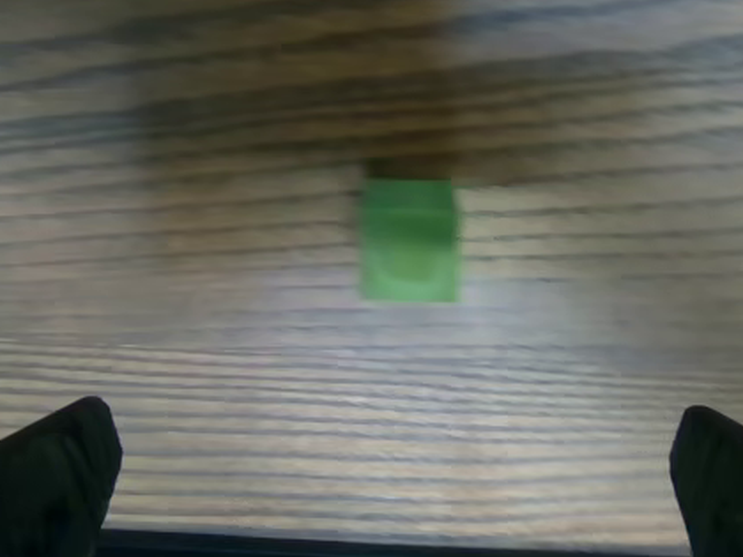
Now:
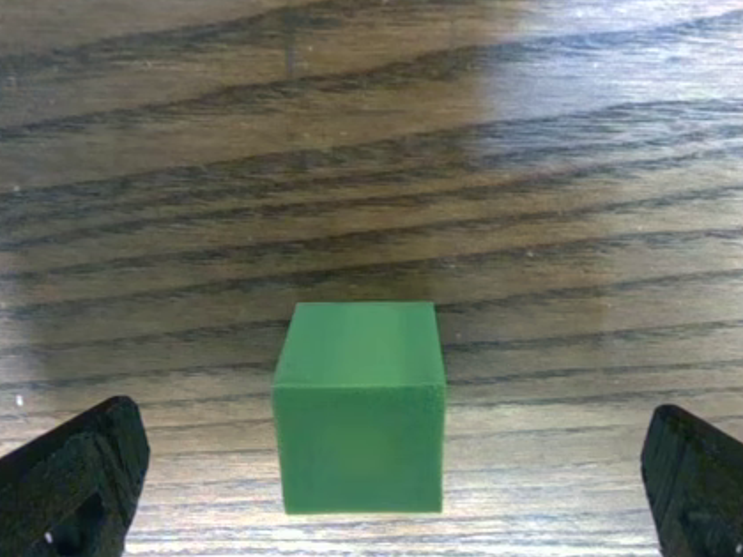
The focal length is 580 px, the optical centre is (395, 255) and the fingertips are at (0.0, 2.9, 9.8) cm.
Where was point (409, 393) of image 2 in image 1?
[438, 221]
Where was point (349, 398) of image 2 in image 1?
[403, 221]
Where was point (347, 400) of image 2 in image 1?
[402, 222]
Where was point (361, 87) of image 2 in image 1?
[417, 36]
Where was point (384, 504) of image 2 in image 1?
[420, 298]
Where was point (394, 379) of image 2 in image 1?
[430, 212]
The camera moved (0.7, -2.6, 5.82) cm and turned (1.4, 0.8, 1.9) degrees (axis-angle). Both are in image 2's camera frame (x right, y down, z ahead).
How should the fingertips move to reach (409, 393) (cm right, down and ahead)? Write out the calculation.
Match in image 1: (438, 221)
Lens distortion: small
With the camera's turn undone = (438, 221) rotated by (-1.4, -0.8, -1.9) degrees = (429, 234)
Shift in y = 234 − 393 = -159 px
Pixels from centre = 234 − 255 = -21 px
Depth = (focal length × move down − pixels from centre × move ahead) / shift = (580 × (-2.6) − (-21) × 5.82) / (-159) = (-1508 − (-122.22)) / (-159) = -1385.78 / (-159) = 8.7 cm
Right of the camera = (x − centre x) × depth / focal length = (409 − 395) × 8.7 / 580 = 0.2 cm
Down from the camera = (y − centre y) × depth / focal length = (393 − 255) × 8.7 / 580 = 2.1 cm
Offset = (right, down, depth) − fingertips = (0.2, 2.1, 8.7) − (0.0, 2.9, 9.8) = (0.2, -0.8, -1.1) cm
Between the fingers? maybe
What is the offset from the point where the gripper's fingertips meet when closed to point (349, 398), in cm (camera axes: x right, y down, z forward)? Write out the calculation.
Match in image 1: (403, 221)
Lens distortion: small
With the camera's turn undone = (403, 221) rotated by (-1.4, -0.8, -1.9) degrees = (394, 235)
Shift in y = 235 − 398 = -163 px
Pixels from centre = 235 − 255 = -20 px
Depth = (focal length × move down − pixels from centre × move ahead) / shift = (580 × (-2.6) − (-20) × 5.82) / (-163) = (-1508 − (-116.4)) / (-163) = -1391.6 / (-163) = 8.5 cm
Right of the camera = (x − centre x) × depth / focal length = (349 − 395) × 8.5 / 580 = -0.7 cm
Down from the camera = (y − centre y) × depth / focal length = (398 − 255) × 8.5 / 580 = 2.1 cm
Offset = (right, down, depth) − fingertips = (-0.7, 2.1, 8.5) − (0.0, 2.9, 9.8) = (-0.7, -0.8, -1.3) cm
Between the fingers? maybe
